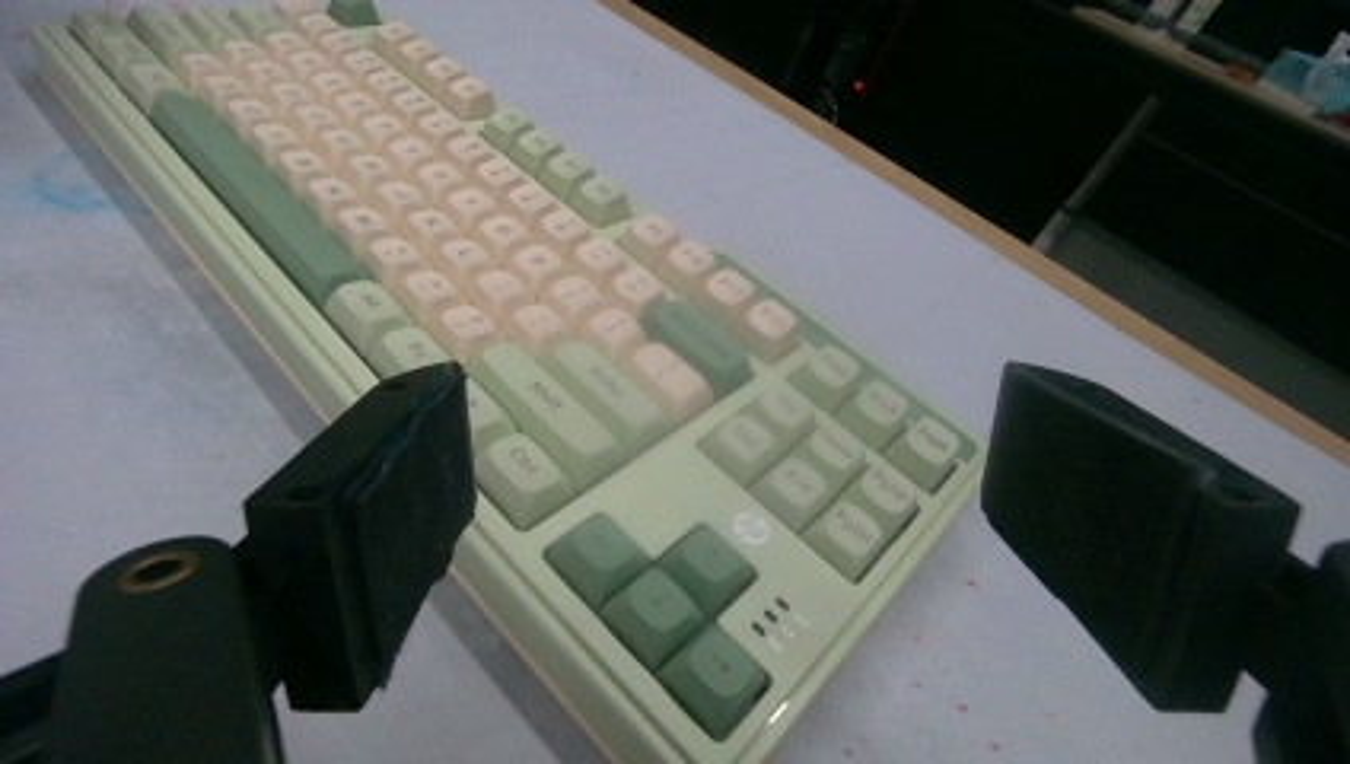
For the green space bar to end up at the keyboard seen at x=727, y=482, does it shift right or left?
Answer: right
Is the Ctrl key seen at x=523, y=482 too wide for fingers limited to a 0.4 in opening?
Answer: yes
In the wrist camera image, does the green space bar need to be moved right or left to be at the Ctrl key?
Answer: right
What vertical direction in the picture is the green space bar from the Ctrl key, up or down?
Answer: up
